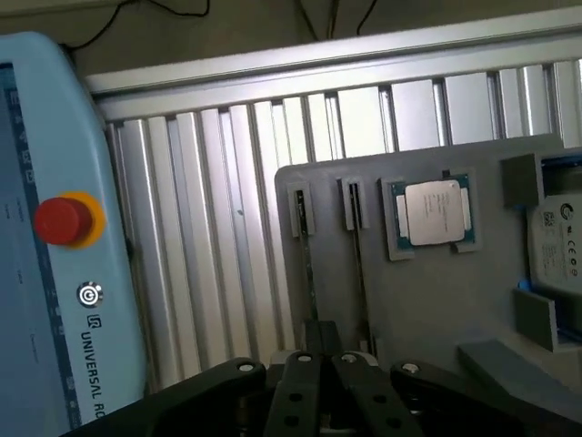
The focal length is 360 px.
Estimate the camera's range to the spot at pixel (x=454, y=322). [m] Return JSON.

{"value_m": 0.258}

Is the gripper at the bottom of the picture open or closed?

The gripper looks closed.

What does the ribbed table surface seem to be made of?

It seems to be made of metal, probably aluminium.

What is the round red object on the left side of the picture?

It is an emergency stop button.

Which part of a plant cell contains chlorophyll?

Chlorophyll is found in the chloroplasts.

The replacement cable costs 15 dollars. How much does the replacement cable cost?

The replacement cable costs 15 dollars.

